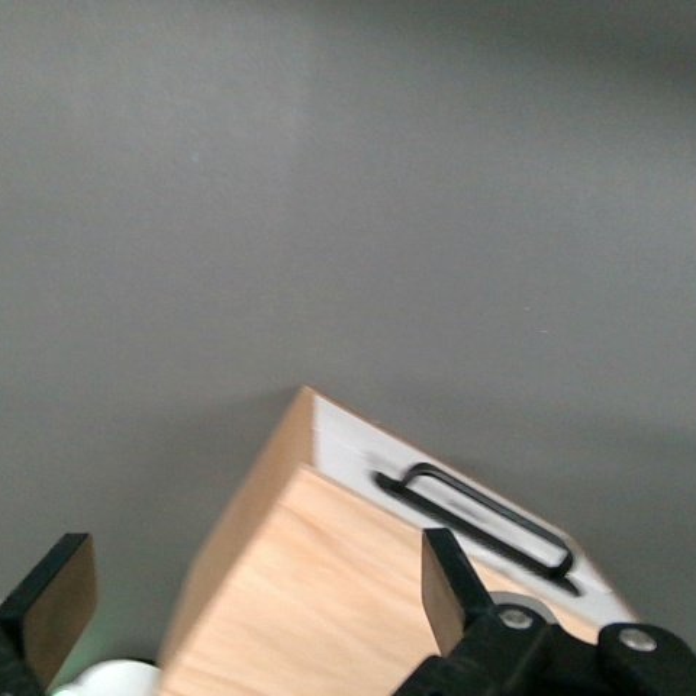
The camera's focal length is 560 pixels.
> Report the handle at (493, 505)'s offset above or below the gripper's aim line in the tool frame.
8.4 cm down
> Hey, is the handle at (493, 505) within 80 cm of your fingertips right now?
Yes
